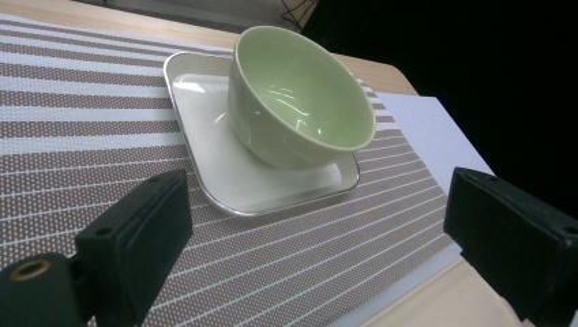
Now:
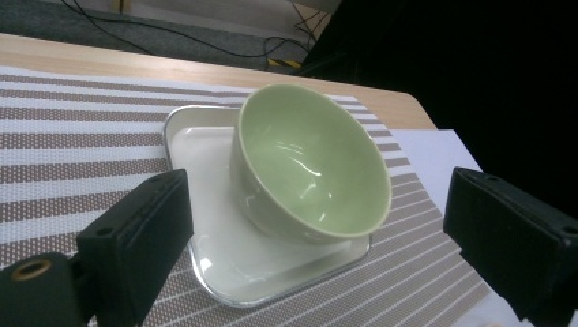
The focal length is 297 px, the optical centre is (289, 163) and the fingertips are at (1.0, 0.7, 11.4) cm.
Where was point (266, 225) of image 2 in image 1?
[263, 148]
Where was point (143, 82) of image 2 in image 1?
[140, 37]
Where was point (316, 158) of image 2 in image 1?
[305, 100]
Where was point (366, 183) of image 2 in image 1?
[352, 119]
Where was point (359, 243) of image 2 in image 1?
[347, 175]
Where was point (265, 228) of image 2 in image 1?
[264, 155]
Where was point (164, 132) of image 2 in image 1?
[164, 75]
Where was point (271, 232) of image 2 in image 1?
[270, 158]
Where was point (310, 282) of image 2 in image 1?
[304, 203]
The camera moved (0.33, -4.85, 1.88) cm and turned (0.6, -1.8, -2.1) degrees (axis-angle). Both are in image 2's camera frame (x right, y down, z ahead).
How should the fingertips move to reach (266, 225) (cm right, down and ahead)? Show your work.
Match in image 1: (263, 148)
Lens distortion: small
Without the rotation = (263, 148) rotated by (-0.6, 1.8, 2.1) degrees = (273, 150)
Disparity in y = 150 − 225 = -75 px
Pixels from centre = 150 − 163 = -13 px
Depth = (focal length × move down − pixels from centre × move ahead) ÷ disparity = (297 × (-4.85) − (-13) × 1.88) ÷ (-75) = (-1440.45 − (-24.44)) ÷ (-75) = -1416.01 ÷ (-75) = 18.9 cm
Right of the camera = (x − centre x) × depth ÷ focal length = (266 − 289) × 18.9 ÷ 297 = -1.5 cm
Down from the camera = (y − centre y) × depth ÷ focal length = (225 − 163) × 18.9 ÷ 297 = 3.9 cm
From the fingertips = (right, down, depth) − fingertips = (-1.5, 3.9, 18.9) − (1.0, 0.7, 11.4) = (-2.5, 3.2, 7.5) cm
Is that point where the fingertips would close? no
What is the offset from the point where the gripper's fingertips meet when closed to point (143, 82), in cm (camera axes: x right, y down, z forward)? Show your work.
Match in image 1: (140, 37)
Lens distortion: small
Without the rotation = (140, 37) rotated by (-0.6, 1.8, 2.1) degrees = (157, 37)
Disparity in y = 37 − 82 = -45 px
Pixels from centre = 37 − 163 = -126 px
Depth = (focal length × move down − pixels from centre × move ahead) ÷ disparity = (297 × (-4.85) − (-126) × 1.88) ÷ (-45) = (-1440.45 − (-236.88)) ÷ (-45) = -1203.57 ÷ (-45) = 26.7 cm
Right of the camera = (x − centre x) × depth ÷ focal length = (143 − 289) × 26.7 ÷ 297 = -13.1 cm
Down from the camera = (y − centre y) × depth ÷ focal length = (82 − 163) × 26.7 ÷ 297 = -7.3 cm
From the fingertips = (right, down, depth) − fingertips = (-13.1, -7.3, 26.7) − (1.0, 0.7, 11.4) = (-14.1, -8.0, 15.3) cm
Is that point where the fingertips would close? no
